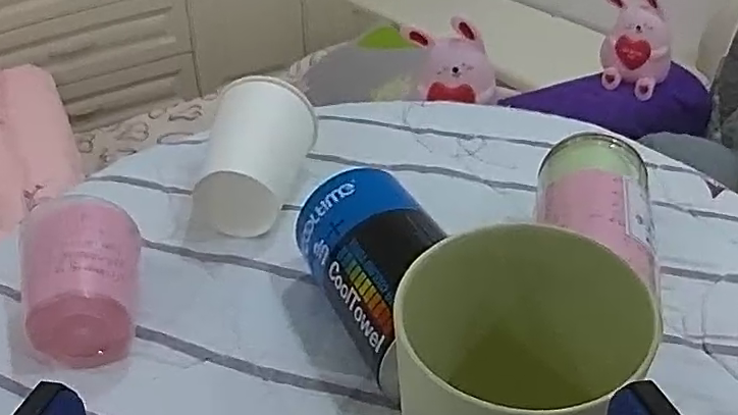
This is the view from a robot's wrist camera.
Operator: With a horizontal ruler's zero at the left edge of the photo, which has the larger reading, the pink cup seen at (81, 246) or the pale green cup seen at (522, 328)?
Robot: the pale green cup
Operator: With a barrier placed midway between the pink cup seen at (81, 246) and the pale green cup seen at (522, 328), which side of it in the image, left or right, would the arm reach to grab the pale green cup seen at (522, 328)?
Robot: right
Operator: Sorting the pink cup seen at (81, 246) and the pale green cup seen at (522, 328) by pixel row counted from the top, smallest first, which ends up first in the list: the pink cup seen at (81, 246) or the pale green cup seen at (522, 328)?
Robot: the pink cup
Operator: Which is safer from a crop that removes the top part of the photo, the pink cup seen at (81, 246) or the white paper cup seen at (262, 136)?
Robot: the pink cup
